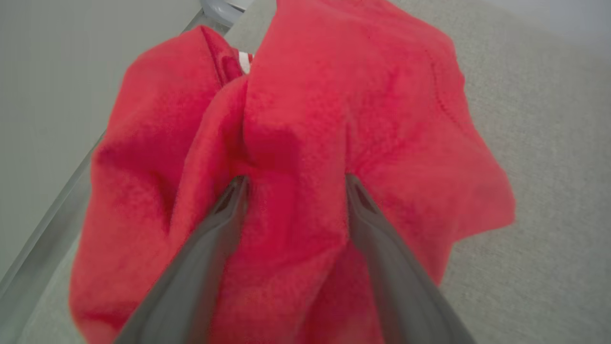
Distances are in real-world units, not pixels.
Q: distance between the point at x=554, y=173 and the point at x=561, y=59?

13.4 cm

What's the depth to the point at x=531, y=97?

18.3 cm

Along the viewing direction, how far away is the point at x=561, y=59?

20.7 cm

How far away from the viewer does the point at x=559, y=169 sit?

16.0 cm

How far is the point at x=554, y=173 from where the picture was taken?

15.8 cm

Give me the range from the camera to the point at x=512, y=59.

20.1 cm

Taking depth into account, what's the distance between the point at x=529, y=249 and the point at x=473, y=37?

18.5 cm

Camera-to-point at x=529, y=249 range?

14.1 cm

